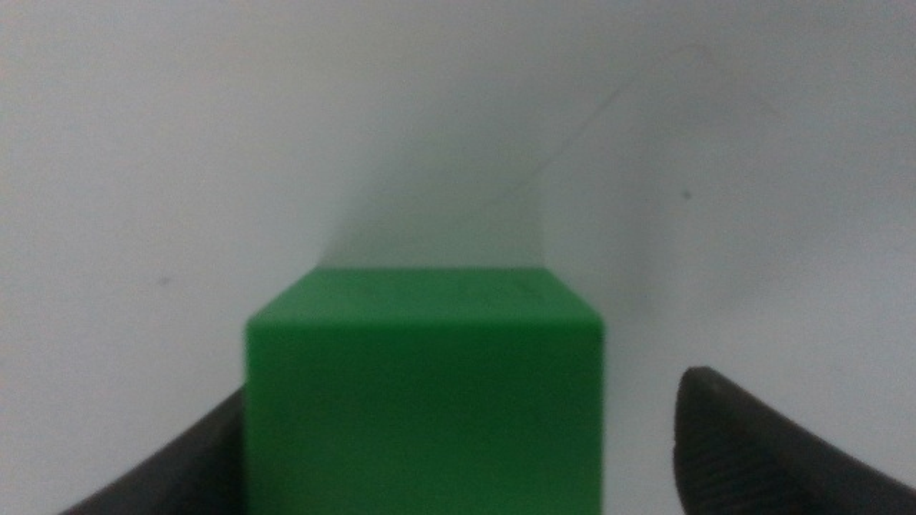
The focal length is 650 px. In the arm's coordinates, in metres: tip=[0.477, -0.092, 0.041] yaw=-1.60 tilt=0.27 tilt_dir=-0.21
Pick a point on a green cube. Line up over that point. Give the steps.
Green cube: pixel (425, 386)
Going straight down, the gripper lands at: (485, 416)
Gap right in the picture ≈ -0.010 m
Gap up in the picture ≈ 0.013 m
Picture right, in the arm's axes = (cos(yaw), sin(yaw)) = (cos(-1.60), sin(-1.60)) = (-0.029, -1.000)
Picture up, in the arm's axes = (-sin(yaw), cos(yaw)) = (1.000, -0.029)
Move = gap right * picture right + gap up * picture up = -0.010 * (-0.029, -1.000) + 0.013 * (1.000, -0.029) = (0.013, 0.010) m
Target = tip + move = (0.477, -0.092) + (0.013, 0.010) = (0.490, -0.082) m
Distance to move = sqrt(0.013^2 + 0.010^2) = 0.016 m
Lined up before the move (within 0.02 m)? 0.016 < 0.02, so yes
